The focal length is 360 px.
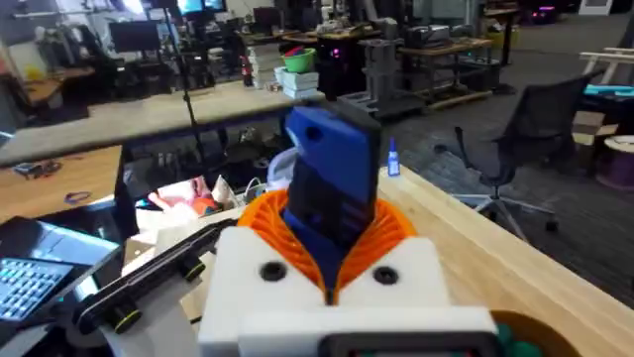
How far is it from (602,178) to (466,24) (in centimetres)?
251.4

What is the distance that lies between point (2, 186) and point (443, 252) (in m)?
1.706

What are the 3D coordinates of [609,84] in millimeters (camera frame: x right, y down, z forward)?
(2686, -825, 3371)

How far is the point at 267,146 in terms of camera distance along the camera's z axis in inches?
122.78

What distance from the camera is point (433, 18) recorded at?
15.232 ft

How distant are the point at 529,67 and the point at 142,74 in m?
5.740

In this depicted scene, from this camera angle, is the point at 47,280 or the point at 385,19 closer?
the point at 47,280

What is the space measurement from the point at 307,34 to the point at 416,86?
160.0 cm

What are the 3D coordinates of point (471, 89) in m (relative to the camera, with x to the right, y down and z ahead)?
(2.056, -1.148, 4.978)

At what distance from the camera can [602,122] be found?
9.537 feet

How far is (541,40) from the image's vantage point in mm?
5840

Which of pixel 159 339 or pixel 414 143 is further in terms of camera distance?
pixel 414 143

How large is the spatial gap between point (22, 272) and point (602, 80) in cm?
438.7

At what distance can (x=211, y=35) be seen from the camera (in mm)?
3852

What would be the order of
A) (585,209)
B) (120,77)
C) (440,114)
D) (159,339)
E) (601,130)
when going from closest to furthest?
(159,339) < (585,209) < (601,130) < (120,77) < (440,114)

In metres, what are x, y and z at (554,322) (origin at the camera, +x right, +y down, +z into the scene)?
(0.360, 0.232, 0.560)

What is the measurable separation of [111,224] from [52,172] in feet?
1.667

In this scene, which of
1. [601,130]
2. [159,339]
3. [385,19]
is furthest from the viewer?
[385,19]

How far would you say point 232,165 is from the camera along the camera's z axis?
286.8 centimetres

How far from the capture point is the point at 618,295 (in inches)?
68.28

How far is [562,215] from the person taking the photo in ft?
7.645

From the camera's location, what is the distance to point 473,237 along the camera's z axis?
2.503 feet

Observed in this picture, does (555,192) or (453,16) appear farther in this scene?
(453,16)
